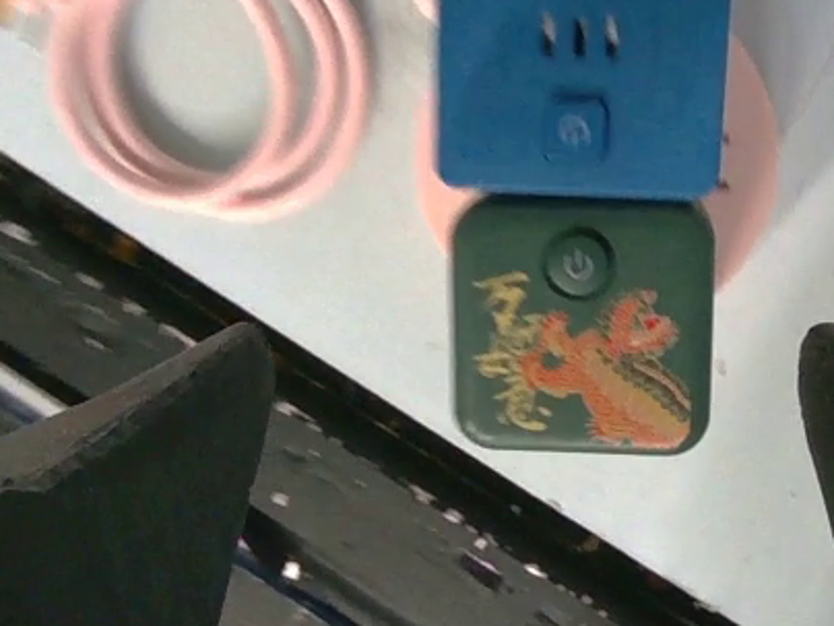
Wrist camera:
Prompt: To shift a digital zoom from framing the round pink socket at (744, 197) to framing the green cube socket at (581, 273), which horizontal direction must the view pan in the image, right or left?
Response: left

Prompt: Which of the green cube socket at (581, 273) or the round pink socket at (744, 197) does not have the other one to its left, from the camera's view?
Response: the green cube socket

